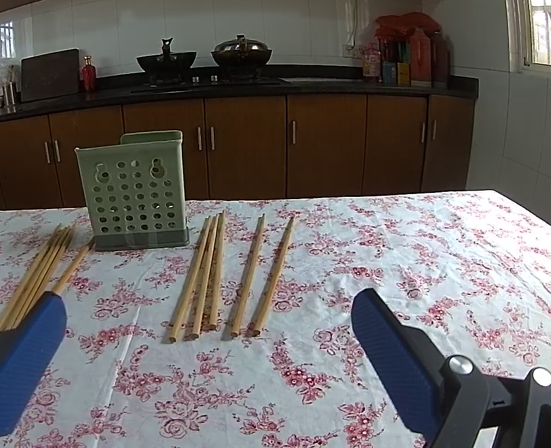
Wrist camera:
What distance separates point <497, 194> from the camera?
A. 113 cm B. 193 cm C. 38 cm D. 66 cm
D

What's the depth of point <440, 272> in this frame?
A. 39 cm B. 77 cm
A

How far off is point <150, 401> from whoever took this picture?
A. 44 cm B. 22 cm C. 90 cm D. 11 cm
B

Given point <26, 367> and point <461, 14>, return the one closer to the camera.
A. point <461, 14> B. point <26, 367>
B

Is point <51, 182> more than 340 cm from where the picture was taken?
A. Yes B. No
B

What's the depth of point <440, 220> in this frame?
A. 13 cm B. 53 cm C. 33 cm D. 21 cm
B

